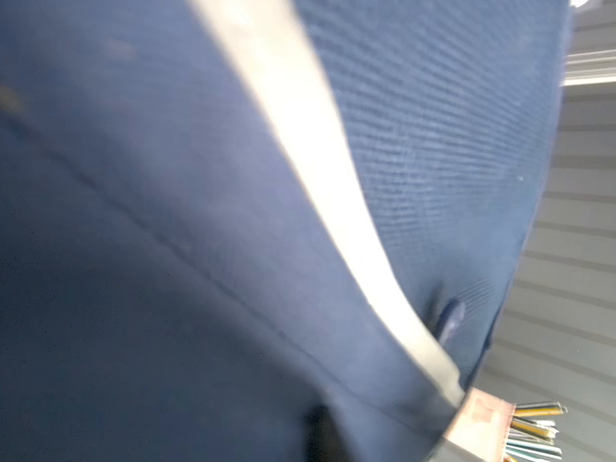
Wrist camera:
(1) Range to the spot at pixel [525, 373], in cm? Reply in plain English.
Solution: Its depth is about 63.5 centimeters.
(2) Which is nearer in depth, the spot at pixel [296, 34] or the spot at pixel [476, 404]? Reply in plain English.
Solution: That would be the spot at pixel [296, 34].
(3) Is the spot at pixel [597, 428] or is the spot at pixel [568, 158] the farther one from the camera? Reply in plain English.
Solution: The spot at pixel [568, 158], by depth.
(4) is the spot at pixel [598, 458] further away than 30 centimeters from cam
Solution: Yes
